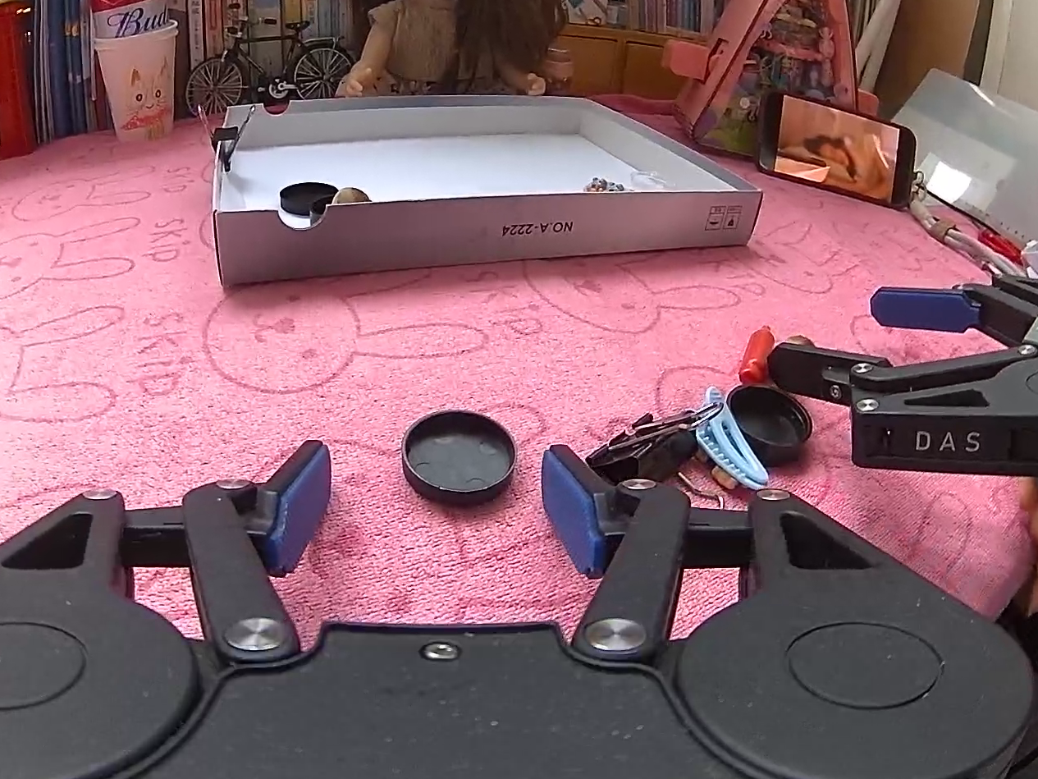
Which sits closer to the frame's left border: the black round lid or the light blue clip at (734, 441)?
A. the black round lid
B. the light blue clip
A
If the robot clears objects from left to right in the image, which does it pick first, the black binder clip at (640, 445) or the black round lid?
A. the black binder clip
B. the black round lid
B
